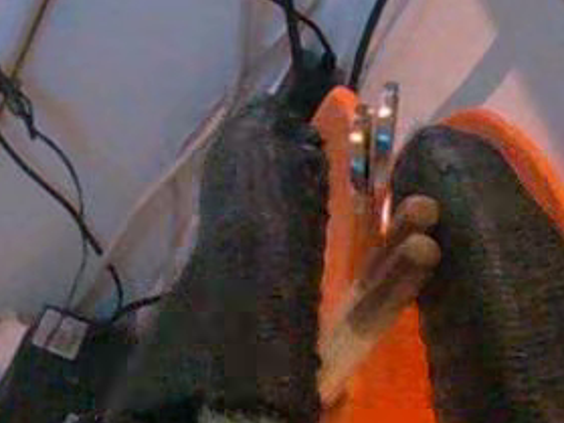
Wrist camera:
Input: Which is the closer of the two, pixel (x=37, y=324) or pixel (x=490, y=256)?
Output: Pixel (x=490, y=256).
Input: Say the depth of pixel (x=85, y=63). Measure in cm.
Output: 54.5cm.
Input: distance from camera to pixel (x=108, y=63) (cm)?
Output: 54.4cm.
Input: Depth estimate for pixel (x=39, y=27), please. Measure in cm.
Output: 53.3cm.
